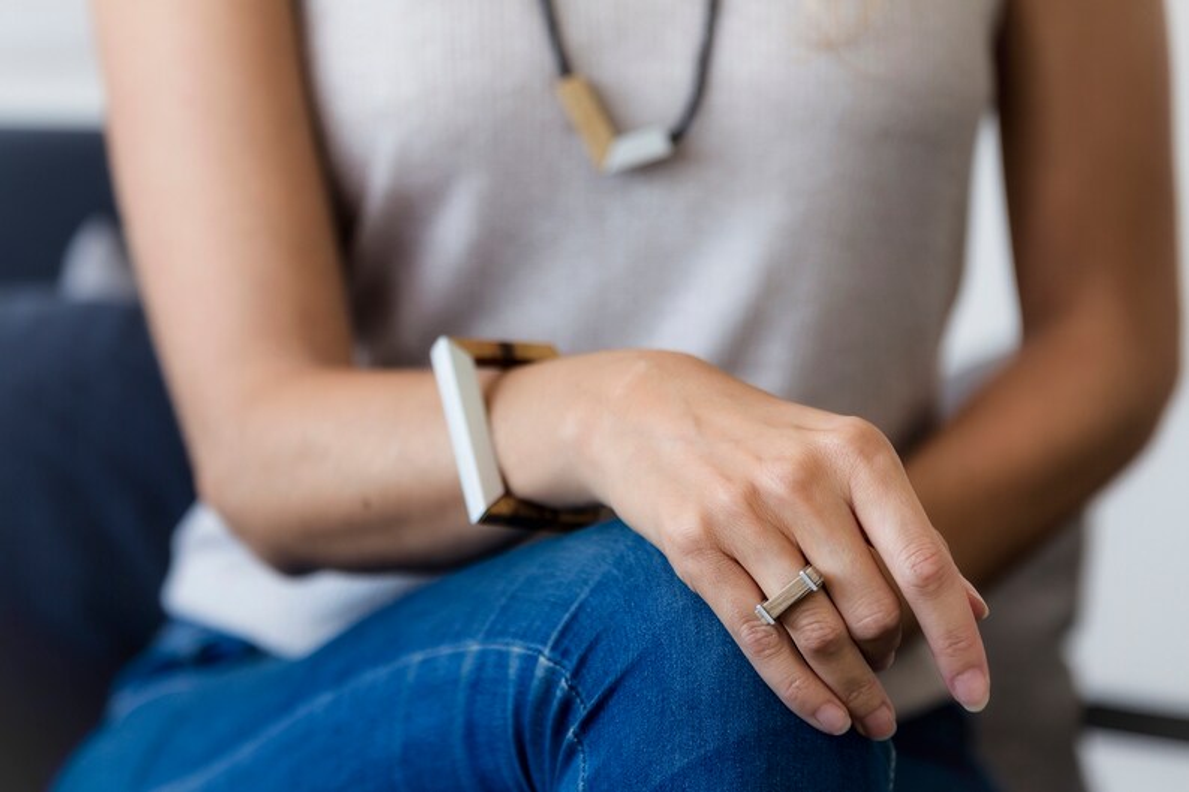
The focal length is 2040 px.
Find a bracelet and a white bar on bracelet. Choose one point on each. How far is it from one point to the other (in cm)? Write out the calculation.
Bracelet: at (478, 434), depth: about 78.5 cm
White bar on bracelet: at (467, 427), depth: about 78.0 cm
Difference in the image plane: about 0.5 cm
Depth difference = 78.5 - 78.0 = 0.5 cm
Straight-line distance = sqrt(difference in the image plane^2 + depth difference^2) = sqrt(0.5^2 + 0.5^2) = 0.7 cm
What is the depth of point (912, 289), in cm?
94.5
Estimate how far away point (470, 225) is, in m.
0.91
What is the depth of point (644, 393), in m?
0.74
